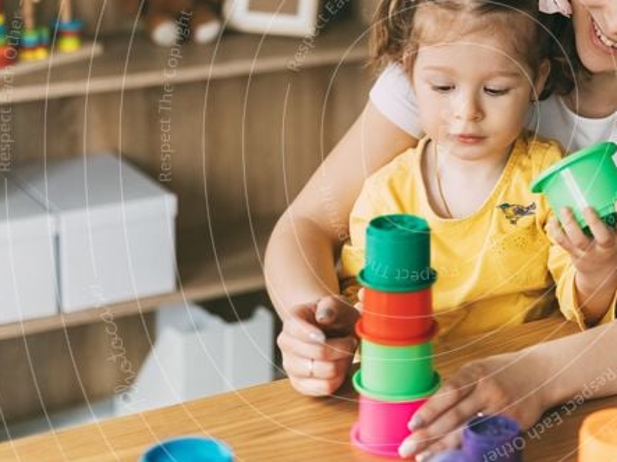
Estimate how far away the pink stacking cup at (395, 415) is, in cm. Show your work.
Endpoints: (354, 384), (439, 384)
Real size ~ 4.7 cm
Apparent size = 439 - 354 = 85 px
Focal length ~ 1370 px
Distance = focal length * real size / apparent size = 1370 * 4.7 / 85 = 75.8 cm
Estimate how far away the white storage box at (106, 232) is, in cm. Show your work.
Endpoints: (16, 172), (174, 289)
Real size ~ 20.8 cm
Apparent size = sqrt((174 - 16)**2 + (289 - 172)**2) = 197 px
Distance = focal length * real size / apparent size = 1370 * 20.8 / 197 = 144.6 cm
